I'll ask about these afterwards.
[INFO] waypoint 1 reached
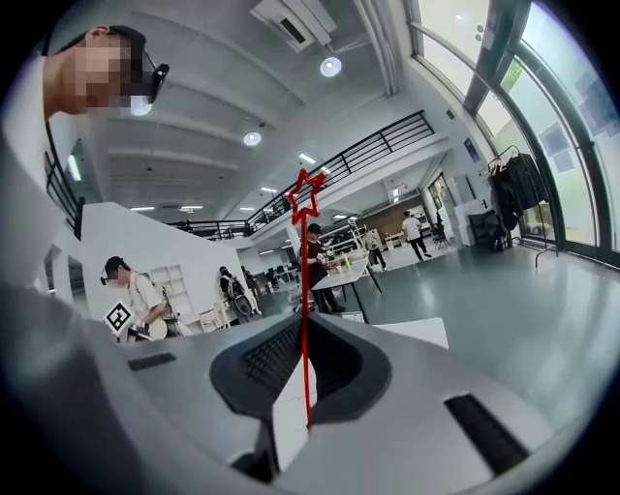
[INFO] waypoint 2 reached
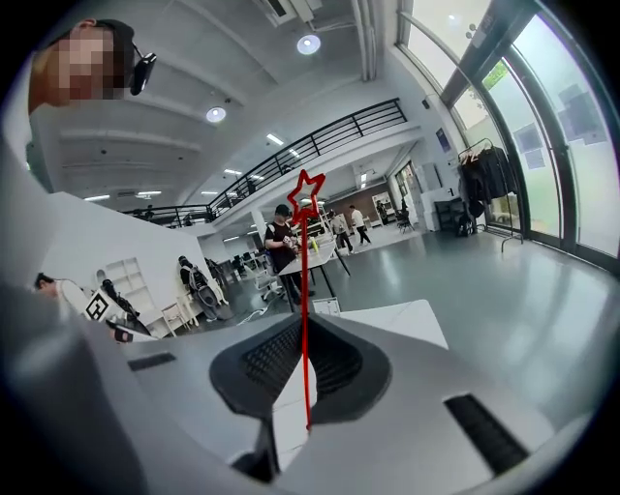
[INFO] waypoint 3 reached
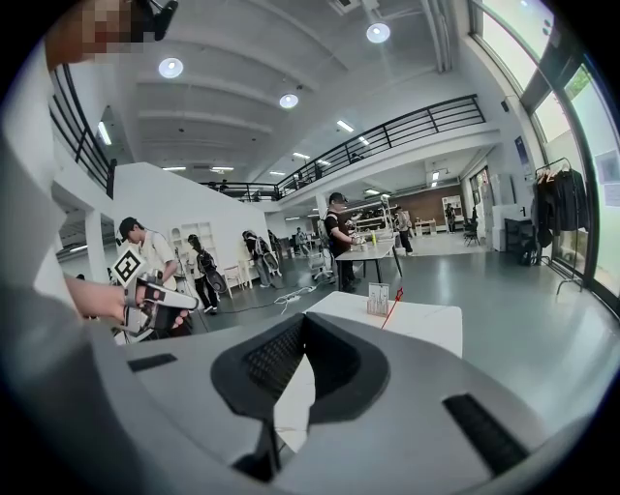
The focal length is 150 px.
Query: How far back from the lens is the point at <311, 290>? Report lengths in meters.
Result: 2.79
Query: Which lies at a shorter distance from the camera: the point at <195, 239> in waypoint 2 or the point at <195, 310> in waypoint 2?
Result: point at <195, 310> in waypoint 2
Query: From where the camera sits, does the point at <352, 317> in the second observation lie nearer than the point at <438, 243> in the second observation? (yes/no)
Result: yes
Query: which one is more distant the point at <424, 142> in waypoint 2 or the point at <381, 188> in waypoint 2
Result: point at <381, 188> in waypoint 2
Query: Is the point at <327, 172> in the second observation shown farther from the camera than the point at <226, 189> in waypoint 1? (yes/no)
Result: no
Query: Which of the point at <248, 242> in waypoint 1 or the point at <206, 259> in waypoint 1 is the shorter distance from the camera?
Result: point at <206, 259> in waypoint 1
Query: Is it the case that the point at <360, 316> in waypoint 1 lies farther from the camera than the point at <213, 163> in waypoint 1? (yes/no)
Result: no
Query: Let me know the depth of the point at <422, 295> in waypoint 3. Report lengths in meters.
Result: 1.73
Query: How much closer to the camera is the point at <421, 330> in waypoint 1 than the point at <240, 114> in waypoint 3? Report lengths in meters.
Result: 3.71
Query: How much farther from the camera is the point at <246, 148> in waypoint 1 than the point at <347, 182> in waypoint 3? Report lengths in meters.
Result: 1.09
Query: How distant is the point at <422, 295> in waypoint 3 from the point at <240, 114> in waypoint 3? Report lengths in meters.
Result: 7.47
